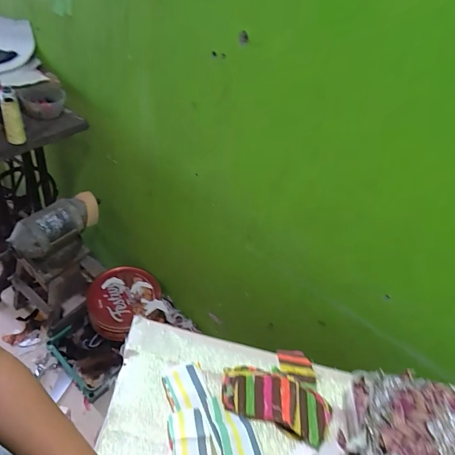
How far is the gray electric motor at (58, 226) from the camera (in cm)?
108.4
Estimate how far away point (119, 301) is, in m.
1.235
